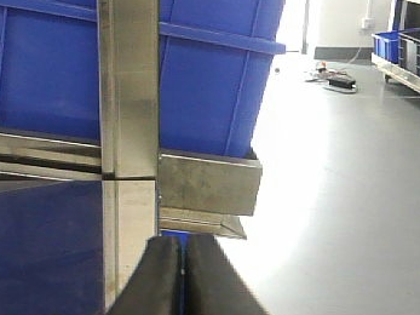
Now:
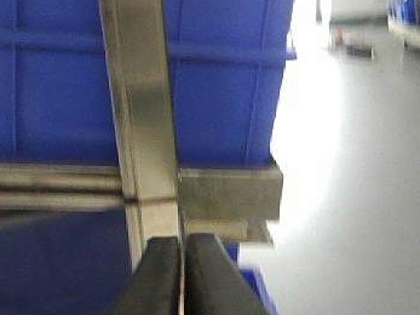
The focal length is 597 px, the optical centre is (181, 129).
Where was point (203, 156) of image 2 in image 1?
[185, 141]
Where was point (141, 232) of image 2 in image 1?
[117, 202]
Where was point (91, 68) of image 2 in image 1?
[81, 40]
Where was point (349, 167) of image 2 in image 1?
[323, 192]
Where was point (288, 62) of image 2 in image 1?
[276, 57]
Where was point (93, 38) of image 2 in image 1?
[86, 7]
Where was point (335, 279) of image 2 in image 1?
[302, 299]
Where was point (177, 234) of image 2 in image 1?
[153, 207]
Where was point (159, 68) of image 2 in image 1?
[150, 41]
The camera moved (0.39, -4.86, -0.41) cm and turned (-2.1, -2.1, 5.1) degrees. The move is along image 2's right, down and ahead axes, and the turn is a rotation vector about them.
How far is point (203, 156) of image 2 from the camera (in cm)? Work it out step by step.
Match in image 1: (185, 141)
Lens distortion: small
Without the rotation = (185, 141) rotated by (2.1, 2.1, -5.1) degrees = (207, 118)
Parallax in y = 118 - 156 = -38 px
Pixels from centre = 118 - 129 = -11 px
Depth = (focal length × move down - pixels from centre × move ahead) / parallax = (597 × (-4.86) - (-11) × (-0.41)) / (-38) = (-2901.42 - 4.51) / (-38) = -2905.93 / (-38) = 76.5 cm
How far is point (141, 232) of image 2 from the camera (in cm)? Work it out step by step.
Match in image 1: (117, 202)
Lens distortion: small
Without the rotation = (117, 202) rotated by (2.1, 2.1, -5.1) degrees = (145, 184)
Parallax in y = 184 - 232 = -48 px
Pixels from centre = 184 - 129 = 55 px
Depth = (focal length × move down - pixels from centre × move ahead) / parallax = (597 × (-4.86) - 55 × (-0.41)) / (-48) = (-2901.42 - (-22.55)) / (-48) = -2878.87 / (-48) = 60.0 cm
